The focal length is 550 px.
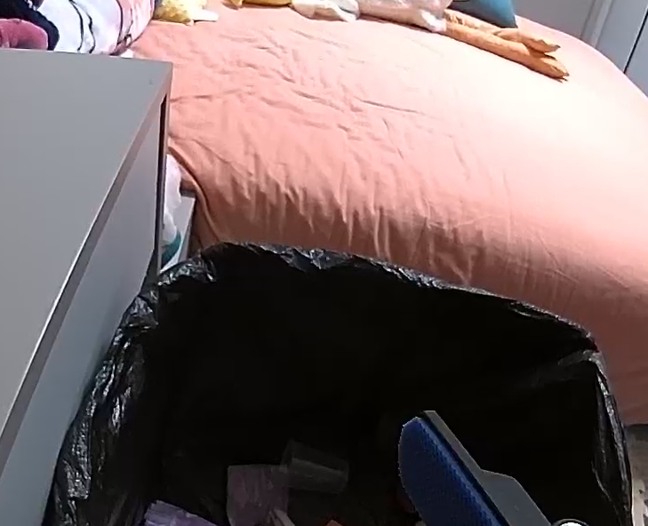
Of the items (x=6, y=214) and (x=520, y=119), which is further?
(x=520, y=119)

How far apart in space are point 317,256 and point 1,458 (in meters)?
0.265

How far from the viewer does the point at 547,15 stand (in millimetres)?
2839

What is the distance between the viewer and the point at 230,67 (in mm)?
1023

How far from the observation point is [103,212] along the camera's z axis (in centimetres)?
25.6

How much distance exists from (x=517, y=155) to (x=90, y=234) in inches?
38.88

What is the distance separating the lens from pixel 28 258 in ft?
0.704

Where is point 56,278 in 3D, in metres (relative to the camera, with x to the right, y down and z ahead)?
(-0.112, 0.006, 0.211)

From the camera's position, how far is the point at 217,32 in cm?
114.3

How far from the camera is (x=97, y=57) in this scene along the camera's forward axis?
1.197 feet

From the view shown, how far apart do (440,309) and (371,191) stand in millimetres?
483

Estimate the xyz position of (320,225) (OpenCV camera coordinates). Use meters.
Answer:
(-0.005, -0.056, 0.828)

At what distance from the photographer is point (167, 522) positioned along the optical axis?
40.8cm

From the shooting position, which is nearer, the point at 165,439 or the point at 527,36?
the point at 165,439

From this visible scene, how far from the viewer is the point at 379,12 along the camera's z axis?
1.446m

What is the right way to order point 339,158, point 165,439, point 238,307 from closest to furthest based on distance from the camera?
point 238,307
point 165,439
point 339,158

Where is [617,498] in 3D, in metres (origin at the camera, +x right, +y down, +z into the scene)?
(0.199, 0.143, 0.294)

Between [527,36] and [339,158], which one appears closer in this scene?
[339,158]

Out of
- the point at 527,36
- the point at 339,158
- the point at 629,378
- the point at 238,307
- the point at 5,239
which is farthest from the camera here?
the point at 527,36

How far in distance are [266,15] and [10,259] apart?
1.239 m

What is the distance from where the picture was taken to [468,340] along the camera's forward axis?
1.330 feet

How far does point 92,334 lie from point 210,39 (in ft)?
3.232

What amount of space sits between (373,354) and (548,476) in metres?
0.170
